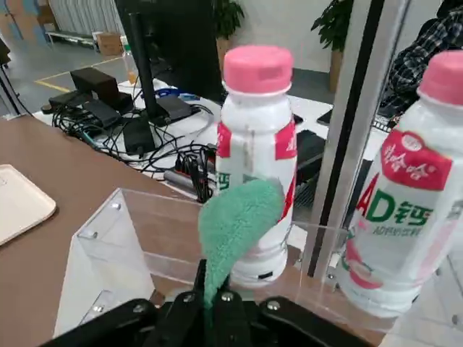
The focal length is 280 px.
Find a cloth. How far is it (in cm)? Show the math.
Position in the image: (235, 217)
Endpoints: (200, 211), (249, 249)
Apparent size = √((249 - 200)² + (249 - 211)²) = 62 px
Real size ≈ 3.5 cm
Depth = focal length × real size / apparent size = 280 × 3.5 / 62 = 15.8 cm
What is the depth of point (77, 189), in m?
0.66
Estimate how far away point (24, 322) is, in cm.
41.7
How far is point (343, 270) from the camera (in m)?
0.24
